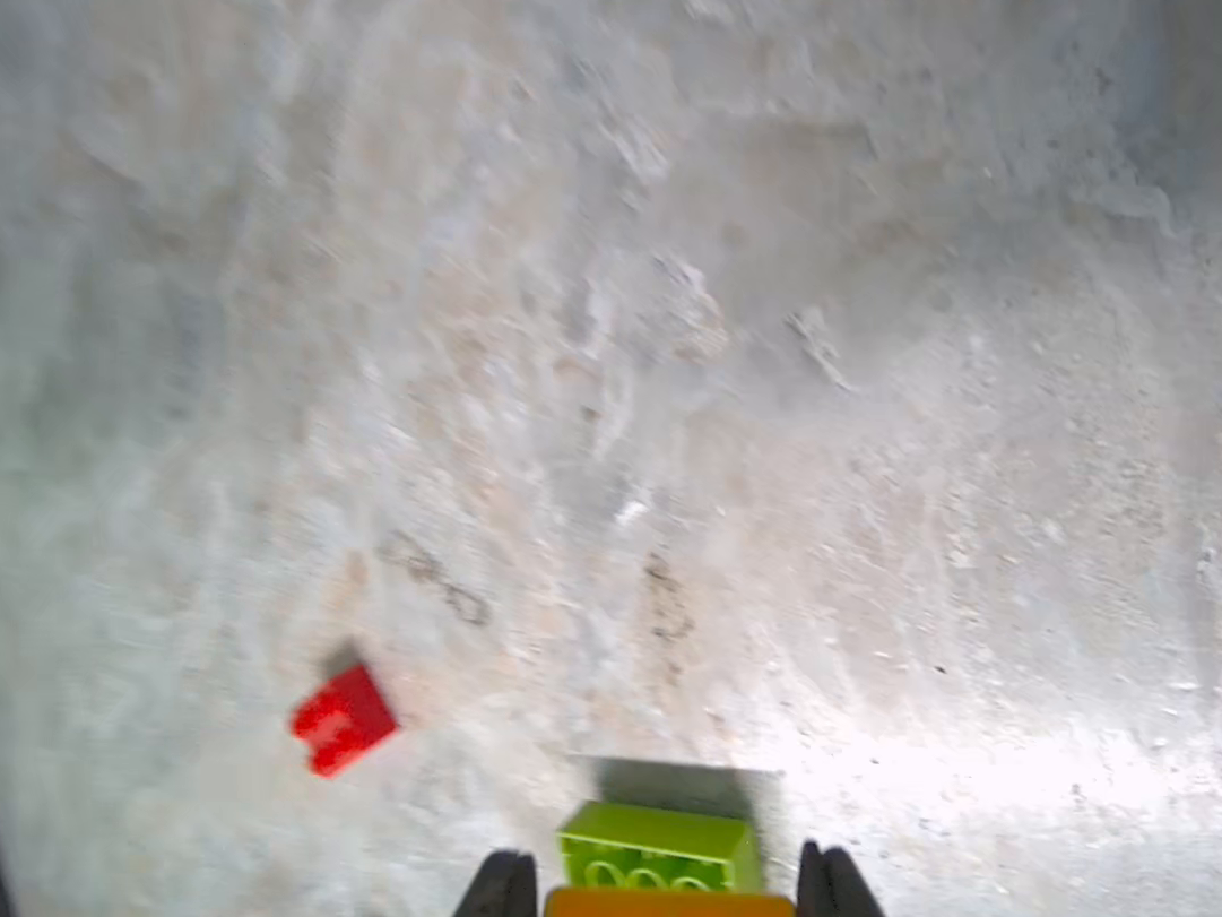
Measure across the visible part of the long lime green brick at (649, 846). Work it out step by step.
Physical span ≈ 6.3 cm
Opposite edges: (560, 843), (756, 850)
Span in pixels = √((756 - 560)² + (850 - 843)²) = 196 px
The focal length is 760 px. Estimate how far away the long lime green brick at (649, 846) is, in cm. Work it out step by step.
Distance = focal length · physical span / span in pixels = 760 · 6.3 / 196 = 24.4 cm
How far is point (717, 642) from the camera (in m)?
0.234
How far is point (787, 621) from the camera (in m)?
0.224
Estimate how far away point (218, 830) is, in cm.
37.5
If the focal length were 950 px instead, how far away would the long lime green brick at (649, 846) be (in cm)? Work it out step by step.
Distance = focal length · physical span / span in pixels = 950 · 6.3 / 196 = 30.5 cm
